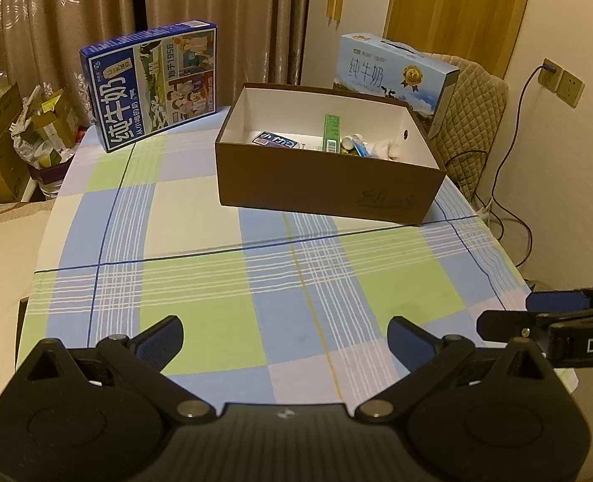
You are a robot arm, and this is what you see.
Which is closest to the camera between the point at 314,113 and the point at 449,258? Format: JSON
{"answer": "point at 449,258"}

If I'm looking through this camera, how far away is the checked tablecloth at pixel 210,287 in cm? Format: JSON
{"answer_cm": 39.1}

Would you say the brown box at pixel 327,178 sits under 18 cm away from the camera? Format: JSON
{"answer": false}

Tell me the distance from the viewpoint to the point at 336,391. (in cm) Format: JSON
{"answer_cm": 31.5}

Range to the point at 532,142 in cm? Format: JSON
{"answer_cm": 75.9}

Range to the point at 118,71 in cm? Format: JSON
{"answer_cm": 45.4}

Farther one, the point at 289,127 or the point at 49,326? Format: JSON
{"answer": "point at 289,127"}

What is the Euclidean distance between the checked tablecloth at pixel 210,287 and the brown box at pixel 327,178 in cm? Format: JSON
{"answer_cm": 22.2}

